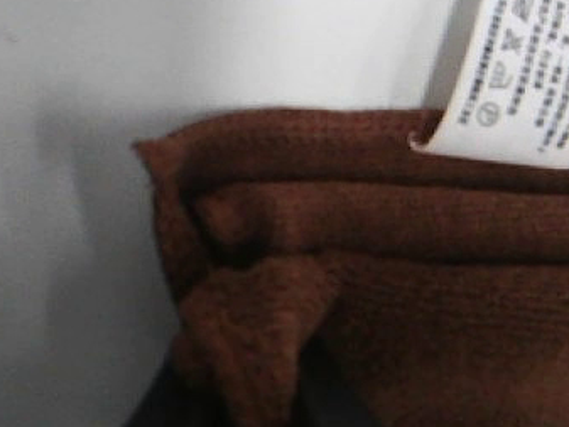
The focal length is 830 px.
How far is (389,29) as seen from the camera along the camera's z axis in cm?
12.7

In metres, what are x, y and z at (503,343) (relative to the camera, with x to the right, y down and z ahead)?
(0.032, 0.019, 0.125)

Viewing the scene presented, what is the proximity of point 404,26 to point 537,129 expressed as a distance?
25 millimetres

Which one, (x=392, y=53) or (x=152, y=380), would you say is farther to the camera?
(x=392, y=53)

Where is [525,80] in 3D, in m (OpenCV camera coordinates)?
(0.036, -0.020, 0.126)

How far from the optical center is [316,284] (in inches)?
4.34

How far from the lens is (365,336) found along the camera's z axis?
117mm

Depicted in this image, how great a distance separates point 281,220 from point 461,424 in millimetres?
41

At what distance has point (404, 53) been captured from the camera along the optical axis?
12.9cm

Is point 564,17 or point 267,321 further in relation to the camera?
point 564,17

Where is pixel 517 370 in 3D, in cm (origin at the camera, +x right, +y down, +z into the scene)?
(3.4, 2.3, 12.6)

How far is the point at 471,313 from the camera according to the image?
12.3 cm

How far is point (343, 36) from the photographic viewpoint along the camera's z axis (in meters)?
0.125

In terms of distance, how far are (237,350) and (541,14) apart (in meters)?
0.070

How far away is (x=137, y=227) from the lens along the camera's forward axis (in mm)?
116

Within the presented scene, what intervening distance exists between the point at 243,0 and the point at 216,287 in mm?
42

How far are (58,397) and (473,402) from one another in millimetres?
59

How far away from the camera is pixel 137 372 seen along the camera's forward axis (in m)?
0.119

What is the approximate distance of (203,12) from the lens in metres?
0.116

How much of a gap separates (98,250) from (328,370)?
0.116 feet
